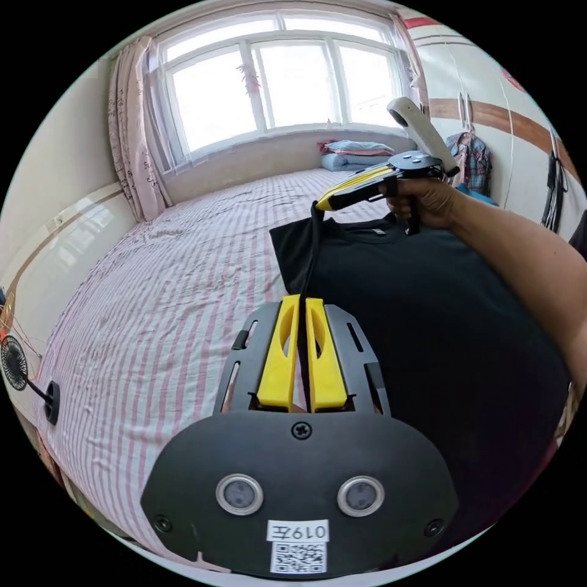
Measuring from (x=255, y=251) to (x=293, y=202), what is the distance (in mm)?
431

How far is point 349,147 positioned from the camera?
1.199 m

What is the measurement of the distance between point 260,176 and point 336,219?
1.772 metres

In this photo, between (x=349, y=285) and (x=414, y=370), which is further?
(x=349, y=285)

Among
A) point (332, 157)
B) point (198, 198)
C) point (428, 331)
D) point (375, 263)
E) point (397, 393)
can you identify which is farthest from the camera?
point (198, 198)

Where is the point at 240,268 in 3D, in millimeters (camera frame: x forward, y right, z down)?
(470, -158, -84)

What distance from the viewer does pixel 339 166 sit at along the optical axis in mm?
1339

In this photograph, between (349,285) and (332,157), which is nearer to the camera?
(349,285)

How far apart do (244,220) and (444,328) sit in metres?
0.816

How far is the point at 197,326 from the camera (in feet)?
1.102

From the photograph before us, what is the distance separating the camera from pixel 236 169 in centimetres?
163.6

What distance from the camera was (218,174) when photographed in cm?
163.0

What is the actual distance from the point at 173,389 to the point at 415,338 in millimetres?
426

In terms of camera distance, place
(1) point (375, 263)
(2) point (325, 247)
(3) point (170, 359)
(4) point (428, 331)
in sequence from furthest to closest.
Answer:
1. (2) point (325, 247)
2. (1) point (375, 263)
3. (3) point (170, 359)
4. (4) point (428, 331)

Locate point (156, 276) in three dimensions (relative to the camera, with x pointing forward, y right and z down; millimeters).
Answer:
(528, -539, -83)

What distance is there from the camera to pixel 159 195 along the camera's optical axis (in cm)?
151.9

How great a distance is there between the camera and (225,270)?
0.474 meters

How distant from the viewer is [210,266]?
502mm

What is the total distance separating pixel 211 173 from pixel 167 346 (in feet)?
7.193

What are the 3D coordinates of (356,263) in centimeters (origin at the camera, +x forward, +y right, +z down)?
(37.5, 13.9, -7.9)

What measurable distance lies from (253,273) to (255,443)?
1.386 ft

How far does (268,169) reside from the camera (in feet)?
5.583

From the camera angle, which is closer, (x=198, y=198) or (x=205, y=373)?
(x=205, y=373)
